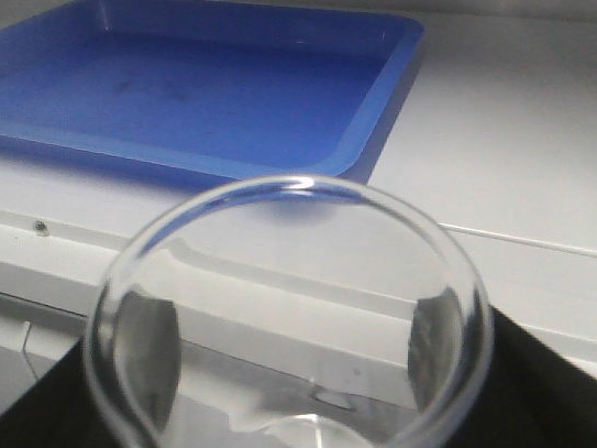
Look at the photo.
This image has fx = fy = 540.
closer: pixel <120, 305> or the blue tray at pixel <189, 79> = pixel <120, 305>
depth reading for pixel <496, 189> (centimetres) = 30.5
pixel <513, 228> → the blue tray at pixel <189, 79> length (centimetres) = 27.8
deeper object, pixel <321, 313> vs pixel <24, 73> = pixel <24, 73>
pixel <30, 75> range from camera (centimetres) = 44.6
pixel <513, 228> distance from viewpoint (centimetres) = 27.7
pixel <376, 61> distance to camera (centimetres) = 45.0
